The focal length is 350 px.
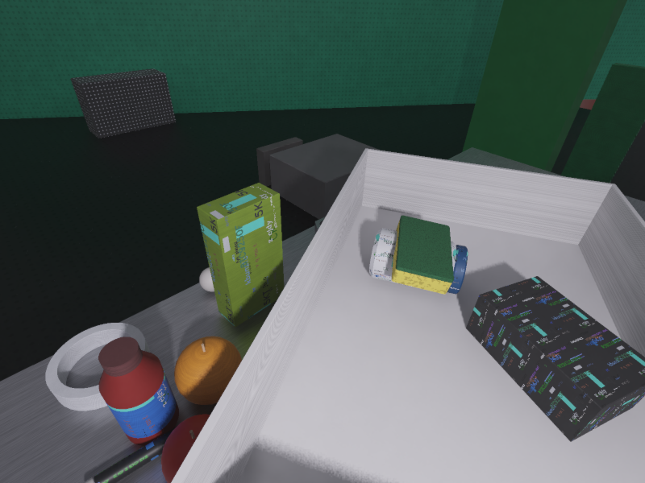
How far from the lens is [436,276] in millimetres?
428

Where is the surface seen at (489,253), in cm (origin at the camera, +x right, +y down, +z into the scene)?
(28.1, 2.1, 59.5)

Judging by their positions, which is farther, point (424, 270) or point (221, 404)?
point (424, 270)

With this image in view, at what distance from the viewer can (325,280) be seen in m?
0.507

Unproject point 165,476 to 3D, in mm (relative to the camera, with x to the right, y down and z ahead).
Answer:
(-127, 192, 288)

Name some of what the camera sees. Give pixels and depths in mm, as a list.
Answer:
- sponge [423, 255]: 452 mm
- bottle [136, 390]: 298 mm
- box [244, 250]: 409 mm

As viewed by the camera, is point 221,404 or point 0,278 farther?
point 0,278

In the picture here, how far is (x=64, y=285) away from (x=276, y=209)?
1424 millimetres

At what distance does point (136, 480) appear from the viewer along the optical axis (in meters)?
0.316

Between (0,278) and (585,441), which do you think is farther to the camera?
(0,278)

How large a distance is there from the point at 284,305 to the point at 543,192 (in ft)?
1.636

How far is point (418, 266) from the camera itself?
0.436 metres

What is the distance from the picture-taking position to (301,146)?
207.1 cm

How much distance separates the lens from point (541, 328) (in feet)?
1.268

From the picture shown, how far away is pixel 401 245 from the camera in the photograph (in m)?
0.460

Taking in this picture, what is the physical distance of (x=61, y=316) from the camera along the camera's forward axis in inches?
51.04

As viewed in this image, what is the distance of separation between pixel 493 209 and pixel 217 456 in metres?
0.577

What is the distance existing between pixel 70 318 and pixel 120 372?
1267 millimetres
